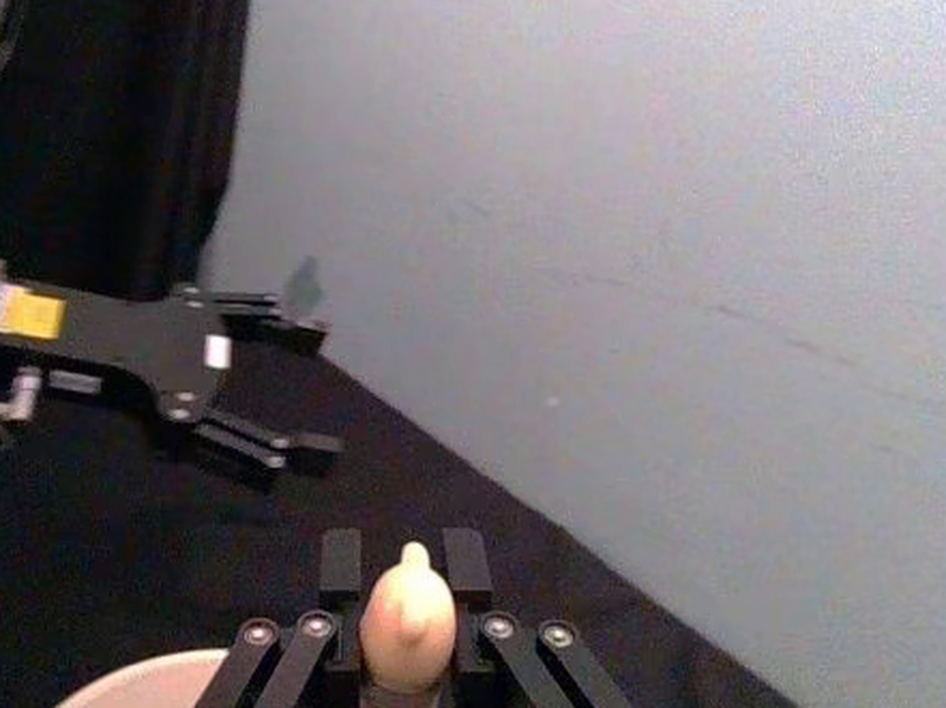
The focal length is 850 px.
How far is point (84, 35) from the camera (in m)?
0.92
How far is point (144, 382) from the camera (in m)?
0.34
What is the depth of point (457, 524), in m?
0.54
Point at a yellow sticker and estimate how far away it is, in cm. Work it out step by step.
Position in the image: (31, 314)
Opposite edges: (5, 308), (61, 324)
Apparent size = √((61 - 5)² + (324 - 308)²) = 58 px
Actual size ≈ 2.3 cm
Distance = focal length × actual size / apparent size = 850 × 2.3 / 58 = 33.7 cm
